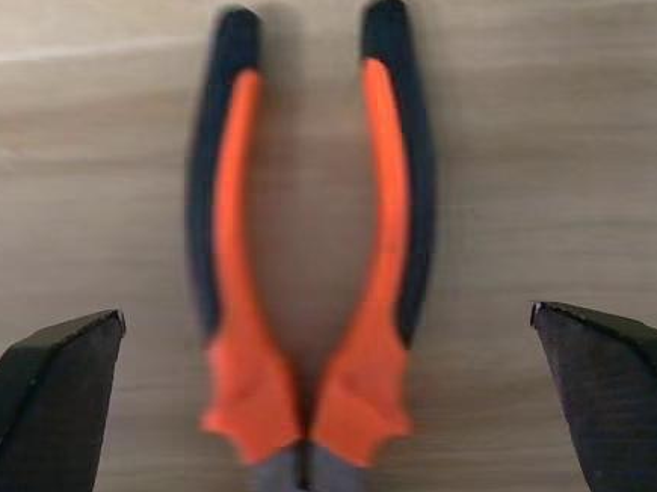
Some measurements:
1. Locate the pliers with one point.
(x=358, y=387)
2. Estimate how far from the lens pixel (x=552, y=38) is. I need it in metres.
approx. 0.161 m
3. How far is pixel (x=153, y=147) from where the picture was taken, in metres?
approx. 0.155 m
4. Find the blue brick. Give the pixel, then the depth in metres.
blue brick not visible
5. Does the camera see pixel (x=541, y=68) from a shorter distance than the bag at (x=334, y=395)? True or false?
not in the image
